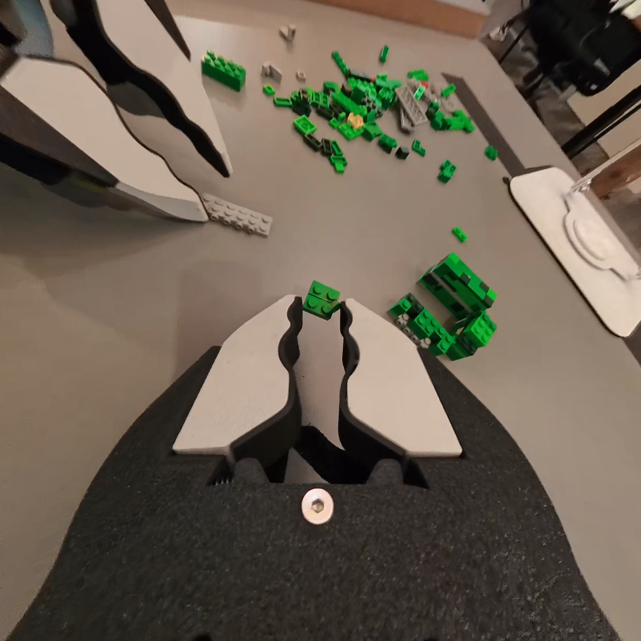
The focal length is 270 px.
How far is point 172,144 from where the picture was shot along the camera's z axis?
0.190 meters

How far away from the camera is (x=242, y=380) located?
8.0 centimetres

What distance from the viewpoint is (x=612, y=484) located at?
22.5 cm

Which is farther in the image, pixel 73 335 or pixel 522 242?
pixel 522 242

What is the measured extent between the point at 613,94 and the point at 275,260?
4.053 m

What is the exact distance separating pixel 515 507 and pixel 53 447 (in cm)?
16.9

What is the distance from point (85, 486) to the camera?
0.117 m

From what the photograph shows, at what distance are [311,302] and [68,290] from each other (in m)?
0.126

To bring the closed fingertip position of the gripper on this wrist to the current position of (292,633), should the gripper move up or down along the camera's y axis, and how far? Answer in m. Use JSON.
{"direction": "down", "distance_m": 0.052}

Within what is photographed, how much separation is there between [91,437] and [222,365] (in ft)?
0.300

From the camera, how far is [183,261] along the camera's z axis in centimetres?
16.5

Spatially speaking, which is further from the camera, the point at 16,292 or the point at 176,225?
the point at 176,225

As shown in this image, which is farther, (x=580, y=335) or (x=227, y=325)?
(x=580, y=335)

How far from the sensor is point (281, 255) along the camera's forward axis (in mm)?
191

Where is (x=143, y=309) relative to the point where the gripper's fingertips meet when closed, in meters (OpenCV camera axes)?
(-0.098, 0.003, 0.005)

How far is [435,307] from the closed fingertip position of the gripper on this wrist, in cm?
12.5

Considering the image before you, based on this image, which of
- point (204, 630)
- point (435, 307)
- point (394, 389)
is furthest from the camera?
point (435, 307)

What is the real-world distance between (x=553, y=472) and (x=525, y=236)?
9.65 inches

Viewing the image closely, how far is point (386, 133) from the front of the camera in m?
0.284

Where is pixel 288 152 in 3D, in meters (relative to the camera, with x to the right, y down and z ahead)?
(-0.027, -0.142, 0.227)

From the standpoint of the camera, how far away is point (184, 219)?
0.573 feet

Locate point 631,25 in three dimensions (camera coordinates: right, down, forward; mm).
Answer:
(1129, -1070, 976)

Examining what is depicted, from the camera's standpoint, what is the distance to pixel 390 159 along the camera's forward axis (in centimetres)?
27.2

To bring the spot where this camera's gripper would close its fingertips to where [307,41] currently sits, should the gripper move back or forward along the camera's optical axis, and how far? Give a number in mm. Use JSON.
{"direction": "forward", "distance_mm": 146}

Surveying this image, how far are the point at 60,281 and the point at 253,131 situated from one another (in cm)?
17.6

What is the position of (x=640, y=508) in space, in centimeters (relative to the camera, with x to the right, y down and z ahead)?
(26.9, 15.9, 22.6)

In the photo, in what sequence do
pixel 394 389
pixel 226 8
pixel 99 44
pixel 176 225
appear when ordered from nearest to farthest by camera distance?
pixel 394 389 < pixel 99 44 < pixel 176 225 < pixel 226 8
